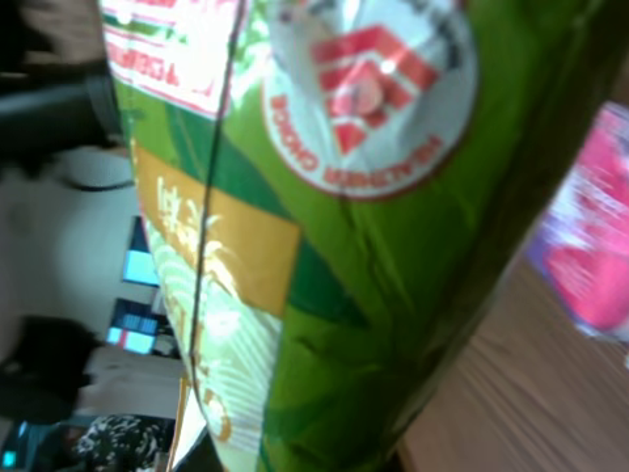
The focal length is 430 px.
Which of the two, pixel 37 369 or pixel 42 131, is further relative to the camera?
pixel 37 369

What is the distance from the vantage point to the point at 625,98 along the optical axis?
1.183 feet

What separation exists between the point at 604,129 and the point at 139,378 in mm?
464

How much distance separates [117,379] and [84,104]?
0.953 feet

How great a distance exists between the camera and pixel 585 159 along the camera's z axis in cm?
30.5

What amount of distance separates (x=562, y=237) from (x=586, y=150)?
0.212 ft

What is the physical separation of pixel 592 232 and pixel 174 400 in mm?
415

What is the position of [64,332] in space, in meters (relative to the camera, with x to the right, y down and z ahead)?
(-0.258, 0.100, 0.422)

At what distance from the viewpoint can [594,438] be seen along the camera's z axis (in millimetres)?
317

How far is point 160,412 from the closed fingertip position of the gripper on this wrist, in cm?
42.0

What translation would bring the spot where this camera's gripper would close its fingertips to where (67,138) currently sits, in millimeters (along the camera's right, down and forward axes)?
(-159, -100, 178)

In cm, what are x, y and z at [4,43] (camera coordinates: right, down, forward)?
(-18.5, -11.5, 23.9)

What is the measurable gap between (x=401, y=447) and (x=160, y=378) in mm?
289

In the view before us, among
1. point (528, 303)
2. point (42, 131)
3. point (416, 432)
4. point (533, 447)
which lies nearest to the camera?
point (42, 131)

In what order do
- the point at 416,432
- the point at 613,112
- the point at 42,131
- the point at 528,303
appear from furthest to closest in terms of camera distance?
1. the point at 416,432
2. the point at 528,303
3. the point at 613,112
4. the point at 42,131

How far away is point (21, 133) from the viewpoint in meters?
0.27

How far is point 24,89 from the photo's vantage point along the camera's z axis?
257 millimetres

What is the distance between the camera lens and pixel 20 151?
0.897 feet

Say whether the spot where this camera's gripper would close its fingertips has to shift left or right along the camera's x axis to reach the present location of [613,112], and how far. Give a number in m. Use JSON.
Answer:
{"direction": "right", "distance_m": 0.212}

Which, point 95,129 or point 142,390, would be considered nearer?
point 95,129

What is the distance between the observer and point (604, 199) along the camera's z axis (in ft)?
0.92

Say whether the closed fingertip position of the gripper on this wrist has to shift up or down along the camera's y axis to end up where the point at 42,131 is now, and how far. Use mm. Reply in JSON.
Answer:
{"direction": "up", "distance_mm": 103}

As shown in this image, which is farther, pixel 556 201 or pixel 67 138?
pixel 556 201

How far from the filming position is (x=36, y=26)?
0.25m

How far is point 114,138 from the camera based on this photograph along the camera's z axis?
28.0cm

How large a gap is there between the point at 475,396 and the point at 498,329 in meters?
0.07

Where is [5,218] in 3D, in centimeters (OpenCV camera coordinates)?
(-24.4, -1.4, 31.9)
